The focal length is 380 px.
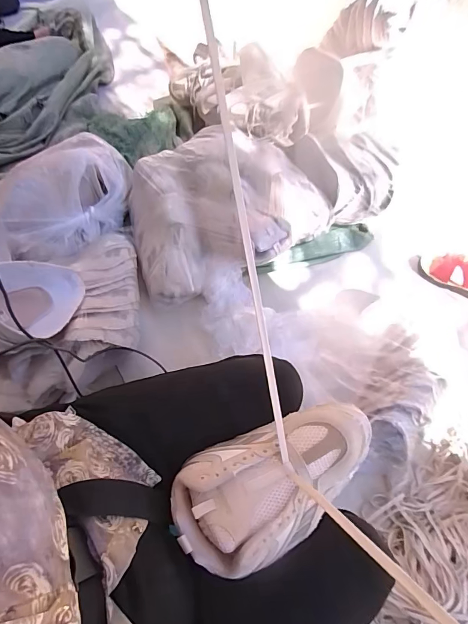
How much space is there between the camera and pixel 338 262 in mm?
1075

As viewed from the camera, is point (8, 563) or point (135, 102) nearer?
point (8, 563)

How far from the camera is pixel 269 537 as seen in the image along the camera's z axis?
0.348m

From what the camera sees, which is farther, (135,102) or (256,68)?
(135,102)

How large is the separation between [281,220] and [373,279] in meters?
0.317

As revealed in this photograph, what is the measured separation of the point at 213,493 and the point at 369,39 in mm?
1204

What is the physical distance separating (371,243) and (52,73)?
1.101 meters

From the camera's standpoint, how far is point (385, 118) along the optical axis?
113.3 centimetres

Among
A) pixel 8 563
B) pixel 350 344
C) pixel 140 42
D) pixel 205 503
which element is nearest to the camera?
pixel 8 563

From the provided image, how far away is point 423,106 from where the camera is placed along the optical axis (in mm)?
1159

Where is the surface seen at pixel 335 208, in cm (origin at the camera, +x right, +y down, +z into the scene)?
(24.0, -24.6, 104.6)

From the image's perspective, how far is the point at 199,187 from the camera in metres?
0.926

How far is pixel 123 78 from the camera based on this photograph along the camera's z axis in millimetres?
1411

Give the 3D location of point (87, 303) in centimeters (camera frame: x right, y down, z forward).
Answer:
(-30.8, -1.3, 76.1)

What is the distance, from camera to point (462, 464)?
0.826 m

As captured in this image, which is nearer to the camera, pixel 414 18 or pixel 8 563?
pixel 8 563

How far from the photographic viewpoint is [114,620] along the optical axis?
23.9 centimetres

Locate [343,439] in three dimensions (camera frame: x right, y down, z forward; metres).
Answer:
(0.107, 0.133, 0.397)

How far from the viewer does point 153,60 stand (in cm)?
148.3

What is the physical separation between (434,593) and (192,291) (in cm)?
72.3

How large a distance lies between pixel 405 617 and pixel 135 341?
71.9 centimetres

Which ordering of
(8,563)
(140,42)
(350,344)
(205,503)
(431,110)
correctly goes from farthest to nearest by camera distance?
(140,42), (431,110), (350,344), (205,503), (8,563)

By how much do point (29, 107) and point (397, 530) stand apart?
4.886 ft
